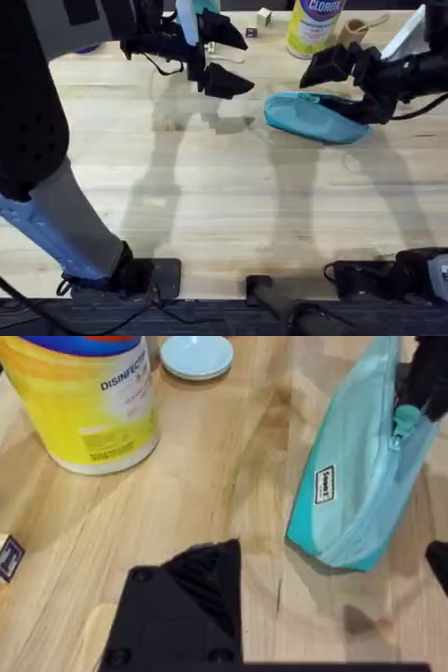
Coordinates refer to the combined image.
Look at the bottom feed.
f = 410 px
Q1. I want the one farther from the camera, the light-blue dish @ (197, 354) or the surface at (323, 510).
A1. The light-blue dish @ (197, 354) is the more distant one.

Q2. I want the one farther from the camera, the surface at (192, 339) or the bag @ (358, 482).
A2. The surface at (192, 339) is the more distant one.

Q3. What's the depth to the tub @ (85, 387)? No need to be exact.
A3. The depth is 30 centimetres.

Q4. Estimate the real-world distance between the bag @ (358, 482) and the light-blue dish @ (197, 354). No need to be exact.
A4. Around 26 centimetres.

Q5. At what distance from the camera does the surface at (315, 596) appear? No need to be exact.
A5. 32 centimetres or so.

